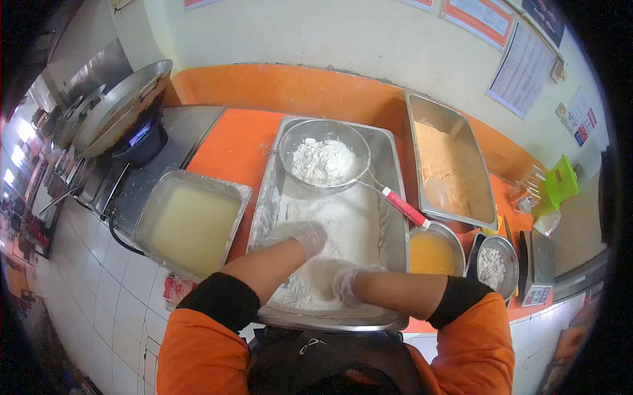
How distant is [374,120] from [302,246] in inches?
31.32

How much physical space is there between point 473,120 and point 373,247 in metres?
0.718

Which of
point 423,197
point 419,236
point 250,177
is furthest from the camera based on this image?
point 250,177

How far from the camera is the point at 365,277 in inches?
12.57

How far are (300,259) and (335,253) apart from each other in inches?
6.81

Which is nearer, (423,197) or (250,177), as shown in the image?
(423,197)

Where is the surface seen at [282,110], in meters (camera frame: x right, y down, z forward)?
(-0.110, -0.447, 0.982)

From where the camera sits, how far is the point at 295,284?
1.494ft

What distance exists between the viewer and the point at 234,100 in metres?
0.960

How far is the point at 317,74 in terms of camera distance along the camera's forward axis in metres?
0.740

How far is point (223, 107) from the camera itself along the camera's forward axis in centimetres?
79.2

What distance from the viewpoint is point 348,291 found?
318mm

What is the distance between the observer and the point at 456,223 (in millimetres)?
449

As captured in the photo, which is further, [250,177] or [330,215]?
[250,177]

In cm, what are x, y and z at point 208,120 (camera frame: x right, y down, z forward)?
(-43.0, -34.6, 80.1)

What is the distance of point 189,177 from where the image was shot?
1.656ft

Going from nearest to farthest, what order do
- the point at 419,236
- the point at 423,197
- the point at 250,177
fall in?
the point at 423,197, the point at 419,236, the point at 250,177

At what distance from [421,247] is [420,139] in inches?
17.91

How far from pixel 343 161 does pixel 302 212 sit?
6.92 inches

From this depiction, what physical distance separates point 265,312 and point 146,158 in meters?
0.743

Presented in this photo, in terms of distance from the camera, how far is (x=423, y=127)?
725 mm

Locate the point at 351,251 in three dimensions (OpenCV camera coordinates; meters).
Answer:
(0.124, 0.143, 0.503)
